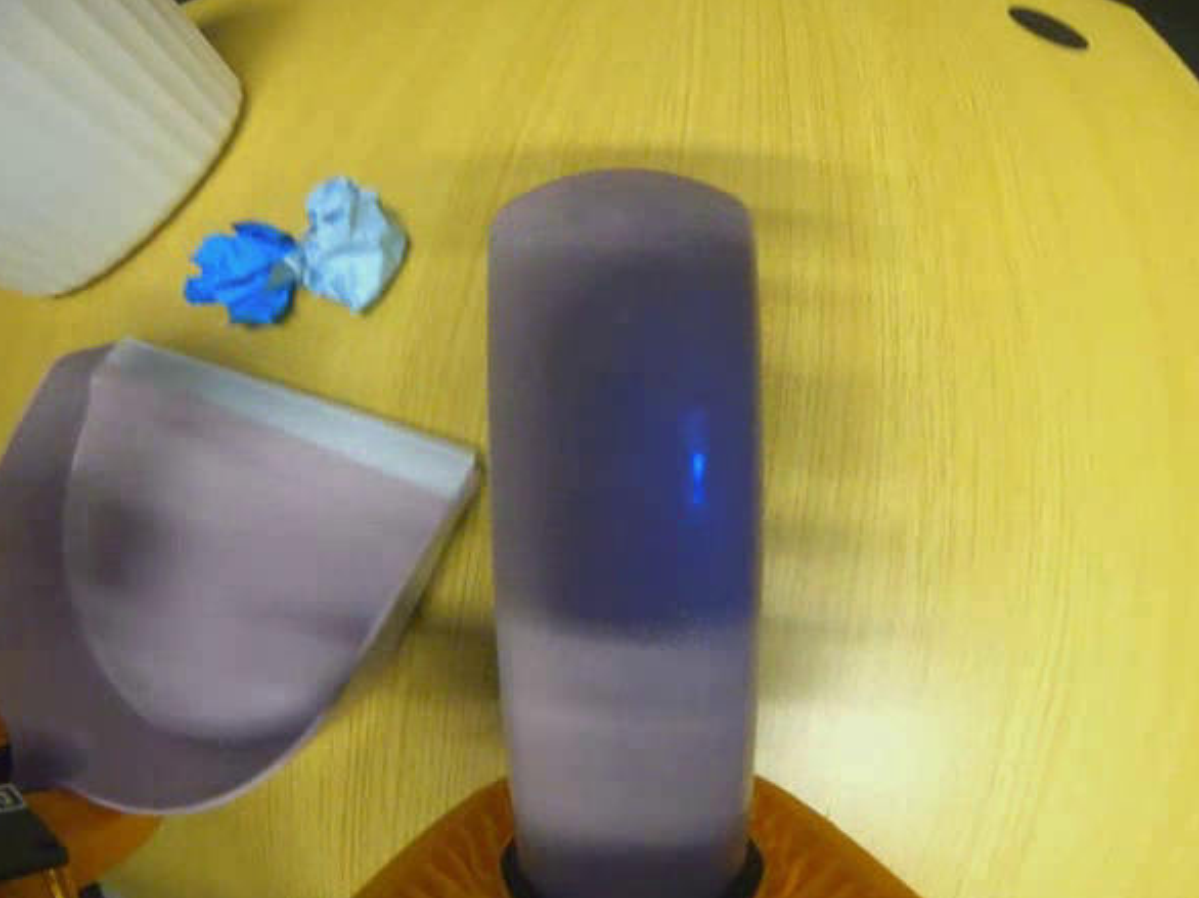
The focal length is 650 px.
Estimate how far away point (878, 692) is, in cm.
18.5
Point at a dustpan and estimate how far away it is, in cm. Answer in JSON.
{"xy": [201, 584], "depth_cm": 20.8}
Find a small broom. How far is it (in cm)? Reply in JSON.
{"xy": [623, 543], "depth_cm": 8.0}
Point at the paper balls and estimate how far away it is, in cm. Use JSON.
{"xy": [250, 275], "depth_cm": 19.3}
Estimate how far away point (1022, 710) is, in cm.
17.8
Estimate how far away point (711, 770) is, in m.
0.087
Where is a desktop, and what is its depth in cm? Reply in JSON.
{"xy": [1040, 485], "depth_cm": 18.6}
